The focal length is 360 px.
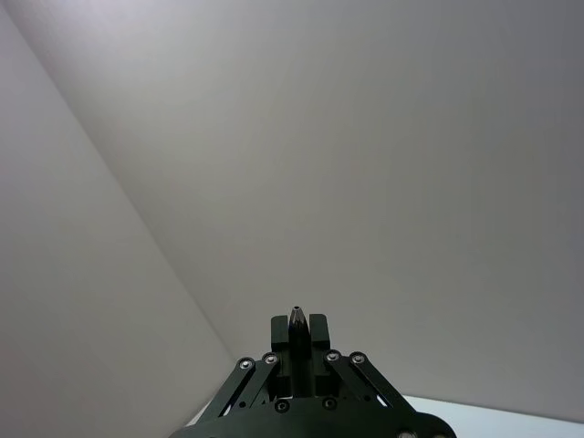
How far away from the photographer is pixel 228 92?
1.502 feet

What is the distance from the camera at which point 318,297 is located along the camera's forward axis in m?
0.568

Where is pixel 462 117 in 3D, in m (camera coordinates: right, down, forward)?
(0.148, -0.088, 0.307)

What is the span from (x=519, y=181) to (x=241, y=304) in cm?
56.9

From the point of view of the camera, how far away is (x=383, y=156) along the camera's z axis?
373mm

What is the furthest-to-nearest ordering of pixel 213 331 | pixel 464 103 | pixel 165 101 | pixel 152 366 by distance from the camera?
pixel 213 331, pixel 152 366, pixel 165 101, pixel 464 103

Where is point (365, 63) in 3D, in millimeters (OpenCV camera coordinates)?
(70, -145, 332)

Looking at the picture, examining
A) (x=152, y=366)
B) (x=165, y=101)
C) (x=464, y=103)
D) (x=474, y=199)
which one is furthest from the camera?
(x=152, y=366)

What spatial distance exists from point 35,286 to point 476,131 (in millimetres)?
768

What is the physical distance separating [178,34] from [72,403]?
27.03 inches

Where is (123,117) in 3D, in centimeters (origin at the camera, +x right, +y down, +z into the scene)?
(-30.0, -18.4, 64.2)

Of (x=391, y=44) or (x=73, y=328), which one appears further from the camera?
(x=73, y=328)

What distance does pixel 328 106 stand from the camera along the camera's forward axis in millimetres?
381

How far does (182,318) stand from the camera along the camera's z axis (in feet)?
2.759

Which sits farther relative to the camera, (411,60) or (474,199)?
(474,199)

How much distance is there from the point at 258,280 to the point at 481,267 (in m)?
0.382

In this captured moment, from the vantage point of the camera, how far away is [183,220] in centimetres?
70.2

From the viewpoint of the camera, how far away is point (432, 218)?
0.376m

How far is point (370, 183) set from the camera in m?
0.400

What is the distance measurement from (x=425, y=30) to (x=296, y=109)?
0.160 meters

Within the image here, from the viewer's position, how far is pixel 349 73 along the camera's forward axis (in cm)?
34.8

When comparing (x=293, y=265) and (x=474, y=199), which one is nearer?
(x=474, y=199)

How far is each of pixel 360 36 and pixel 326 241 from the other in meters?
0.258
